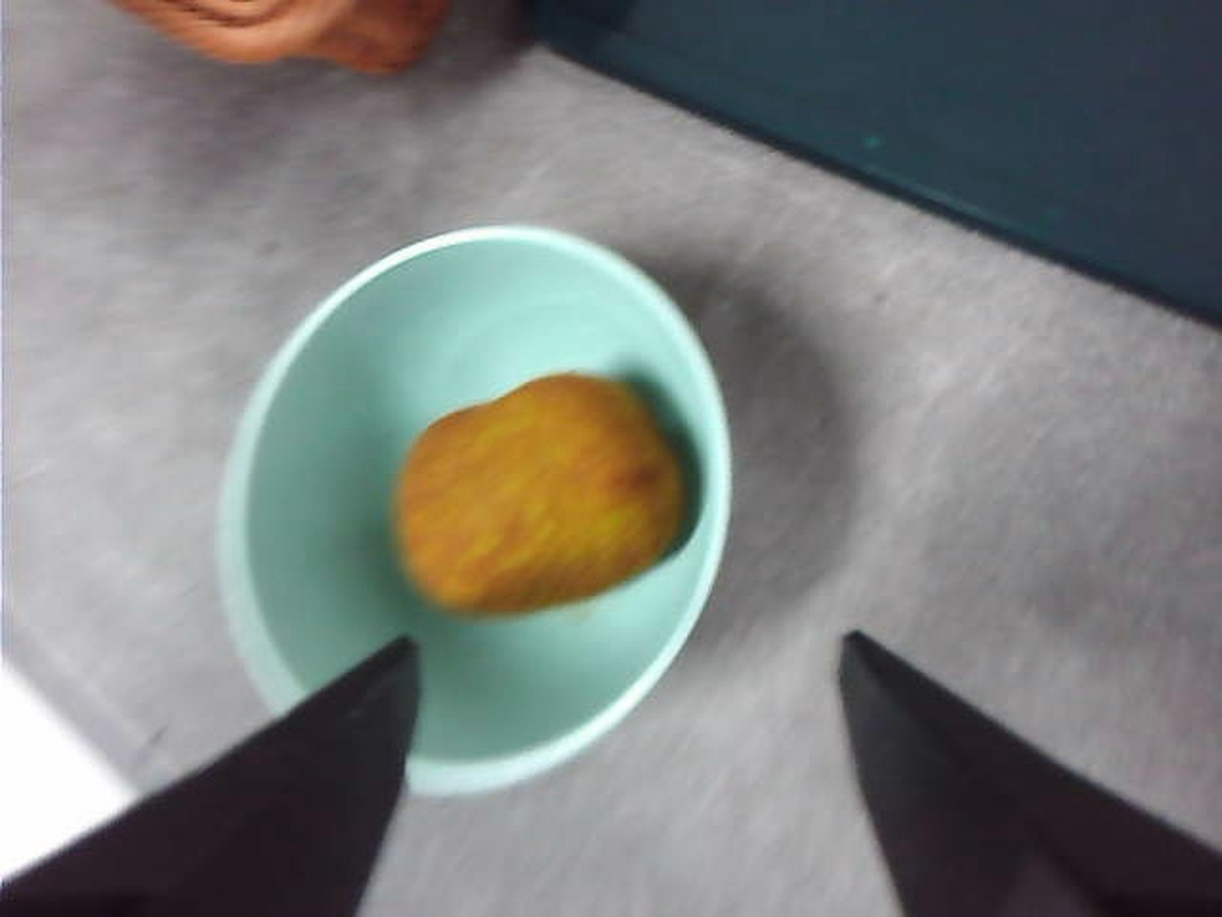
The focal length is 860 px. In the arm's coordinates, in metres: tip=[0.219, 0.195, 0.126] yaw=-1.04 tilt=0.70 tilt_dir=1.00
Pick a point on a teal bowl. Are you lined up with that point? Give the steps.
Teal bowl: pixel (304, 440)
Going straight down, the gripper lands at: (772, 667)
Error right in the image: about -0.106 m
Error up in the image: about 0.054 m
Image right, in the arm's axes = (cos(yaw), sin(yaw)) = (cos(-1.04), sin(-1.04)) = (0.506, -0.862)
Image up, in the arm's axes = (-sin(yaw), cos(yaw)) = (0.862, 0.506)
Move = error right * image right + error up * image up = -0.106 * (0.506, -0.862) + 0.054 * (0.862, 0.506) = (-0.007, 0.119) m
New position = tip + move = (0.219, 0.195) + (-0.007, 0.119) = (0.212, 0.314) m
Distance to move = sqrt((-0.007)^2 + 0.119^2) = 0.119 m
Lined up (within 0.02 m)? 0.119 >= 0.02, so no
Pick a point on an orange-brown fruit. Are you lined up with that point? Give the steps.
Orange-brown fruit: pixel (541, 495)
Going straight down, the gripper lands at: (772, 667)
Error right in the image: about -0.042 m
Error up in the image: about 0.037 m
Image right, in the arm's axes = (cos(yaw), sin(yaw)) = (cos(-1.04), sin(-1.04)) = (0.506, -0.862)
Image up, in the arm's axes = (-sin(yaw), cos(yaw)) = (0.862, 0.506)
Move = error right * image right + error up * image up = -0.042 * (0.506, -0.862) + 0.037 * (0.862, 0.506) = (0.011, 0.055) m
New position = tip + move = (0.219, 0.195) + (0.011, 0.055) = (0.230, 0.250) m
Distance to move = sqrt(0.011^2 + 0.055^2) = 0.056 m
Lined up (within 0.02 m)? 0.056 >= 0.02, so no
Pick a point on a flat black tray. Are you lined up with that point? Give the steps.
Flat black tray: pixel (917, 115)
Going straight down, the gripper lands at: (772, 667)
Error right in the image: about 0.044 m
Error up in the image: about 0.140 m
Image right, in the arm's axes = (cos(yaw), sin(yaw)) = (cos(-1.04), sin(-1.04)) = (0.506, -0.862)
Image up, in the arm's axes = (-sin(yaw), cos(yaw)) = (0.862, 0.506)
Move = error right * image right + error up * image up = 0.044 * (0.506, -0.862) + 0.140 * (0.862, 0.506) = (0.143, 0.033) m
New position = tip + move = (0.219, 0.195) + (0.143, 0.033) = (0.362, 0.228) m
Distance to move = sqrt(0.143^2 + 0.033^2) = 0.147 m
Lined up (within 0.02 m)? 0.147 >= 0.02, so no
